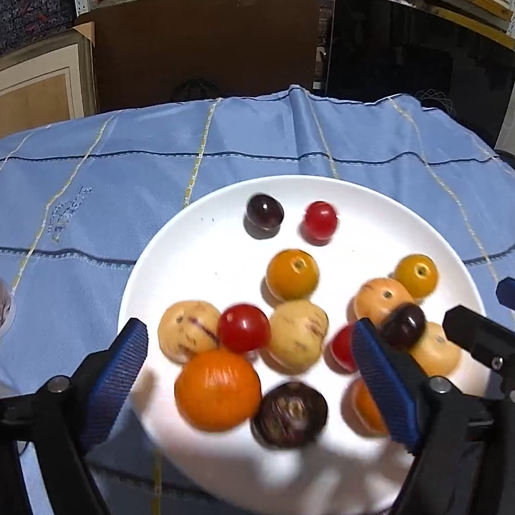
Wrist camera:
Input: To slide the dark cherry seen at [403, 327] away from the centre of the photo, which side of it should I push, right or left?
Output: Left
Input: Along the image's horizontal, which way should someone push the red cherry tomato seen at [243, 327] to move it toward the dark cherry seen at [403, 327], left or right?
Output: Right
